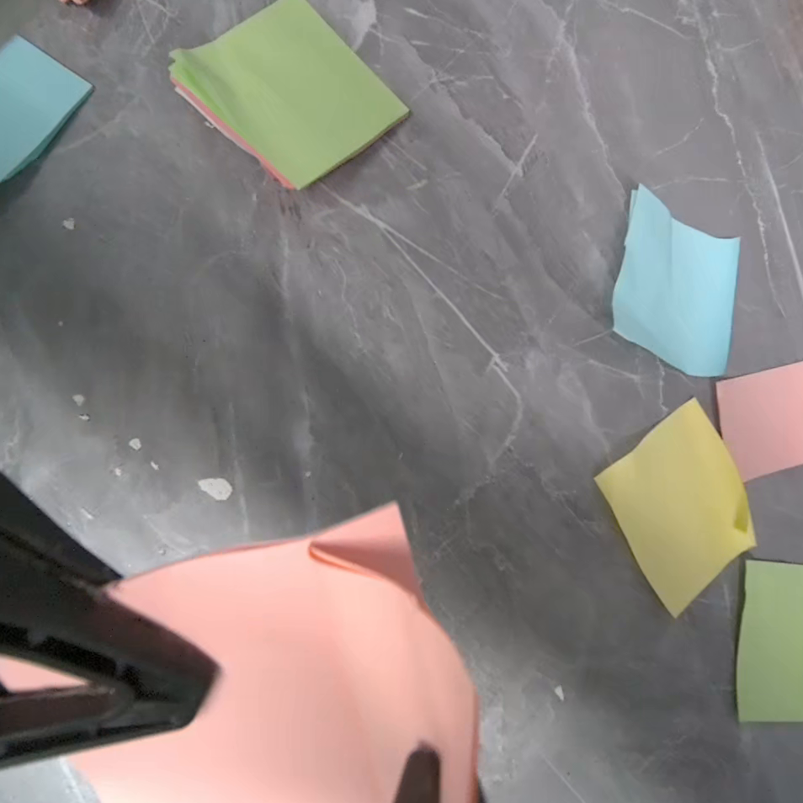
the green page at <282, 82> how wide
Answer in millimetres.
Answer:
76 millimetres.
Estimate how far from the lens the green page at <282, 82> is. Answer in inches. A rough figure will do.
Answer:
10 inches.
